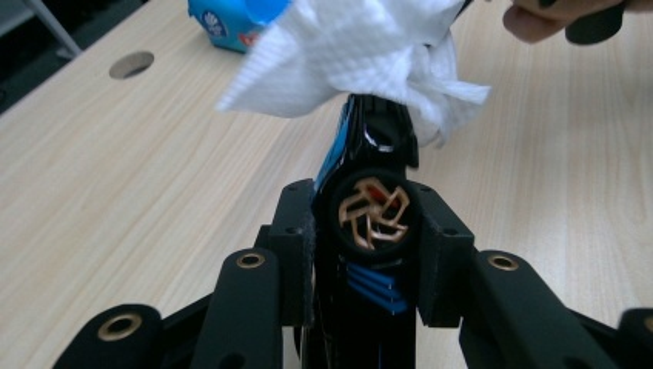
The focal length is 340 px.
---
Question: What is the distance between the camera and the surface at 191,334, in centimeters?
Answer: About 6.3 centimeters.

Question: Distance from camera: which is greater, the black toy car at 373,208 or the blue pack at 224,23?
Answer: The blue pack.

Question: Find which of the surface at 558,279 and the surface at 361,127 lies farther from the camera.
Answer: The surface at 558,279.

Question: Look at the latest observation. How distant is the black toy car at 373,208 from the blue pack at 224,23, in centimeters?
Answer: About 29.4 centimeters.

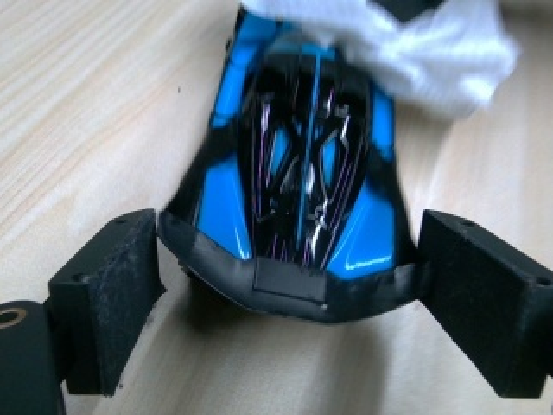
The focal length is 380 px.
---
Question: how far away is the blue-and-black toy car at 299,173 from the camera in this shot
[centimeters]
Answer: About 8.9 centimeters.

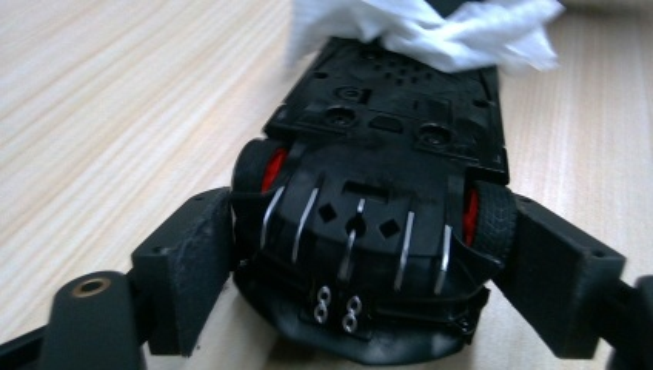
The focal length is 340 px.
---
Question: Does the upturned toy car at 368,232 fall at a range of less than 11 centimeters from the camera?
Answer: Yep.

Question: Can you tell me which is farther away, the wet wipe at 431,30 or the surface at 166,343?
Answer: The wet wipe at 431,30.

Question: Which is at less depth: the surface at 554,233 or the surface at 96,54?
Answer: The surface at 554,233.

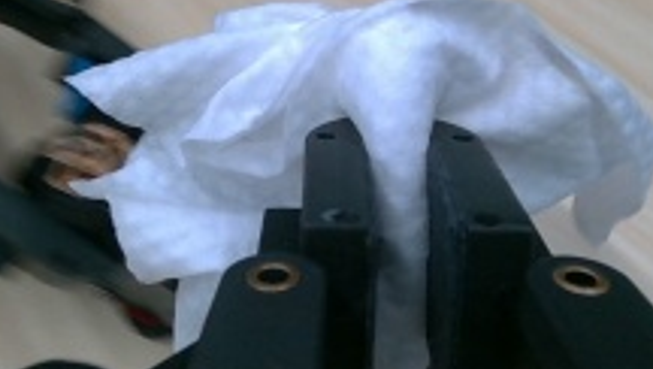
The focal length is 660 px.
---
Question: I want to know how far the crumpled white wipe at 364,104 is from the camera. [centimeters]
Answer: About 9.5 centimeters.

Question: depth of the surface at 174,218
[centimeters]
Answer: About 10.5 centimeters.

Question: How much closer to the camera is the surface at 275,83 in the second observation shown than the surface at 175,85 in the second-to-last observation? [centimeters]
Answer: 5.7 centimeters.

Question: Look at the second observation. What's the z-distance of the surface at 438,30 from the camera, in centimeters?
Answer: About 12.9 centimeters.

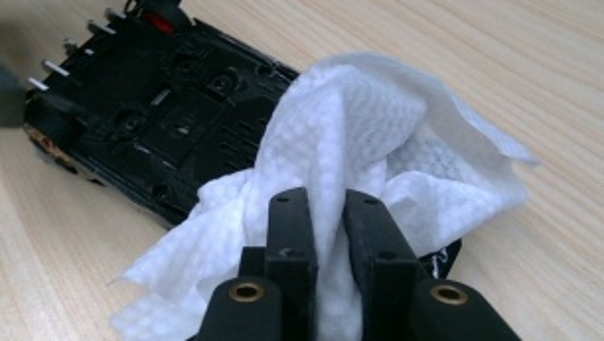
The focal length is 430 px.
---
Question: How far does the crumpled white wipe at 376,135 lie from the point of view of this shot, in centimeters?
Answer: About 10.5 centimeters.

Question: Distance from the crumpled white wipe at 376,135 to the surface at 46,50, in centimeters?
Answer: About 18.6 centimeters.

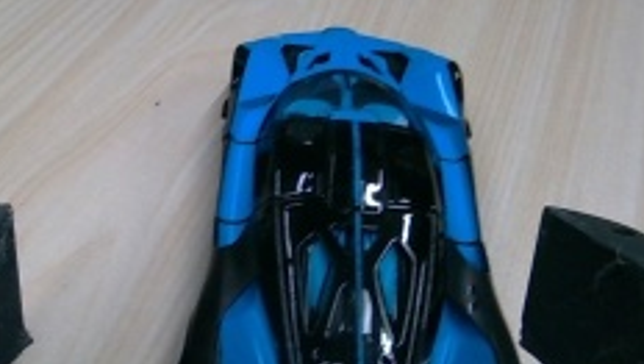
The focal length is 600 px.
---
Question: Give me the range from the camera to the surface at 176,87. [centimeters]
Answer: About 20.2 centimeters.

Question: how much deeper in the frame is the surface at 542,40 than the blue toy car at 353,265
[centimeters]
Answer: About 10.8 centimeters.

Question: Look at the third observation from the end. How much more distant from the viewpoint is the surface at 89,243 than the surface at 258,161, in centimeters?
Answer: About 3.4 centimeters.

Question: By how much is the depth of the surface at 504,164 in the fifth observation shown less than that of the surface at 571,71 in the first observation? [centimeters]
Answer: 15.0 centimeters.

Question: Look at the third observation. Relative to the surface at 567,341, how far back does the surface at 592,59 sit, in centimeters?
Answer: About 10.8 centimeters.

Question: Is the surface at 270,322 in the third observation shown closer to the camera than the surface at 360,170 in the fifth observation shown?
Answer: Yep.

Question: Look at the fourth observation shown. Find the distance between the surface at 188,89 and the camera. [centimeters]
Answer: About 11.3 centimeters.

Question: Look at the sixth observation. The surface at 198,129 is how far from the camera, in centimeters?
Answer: About 19.1 centimeters.

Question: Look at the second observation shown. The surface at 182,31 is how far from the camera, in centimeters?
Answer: About 18.0 centimeters.

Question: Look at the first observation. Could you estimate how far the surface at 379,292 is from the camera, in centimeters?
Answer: About 8.4 centimeters.

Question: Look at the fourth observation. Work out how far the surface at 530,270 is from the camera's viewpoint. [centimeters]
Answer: About 6.9 centimeters.

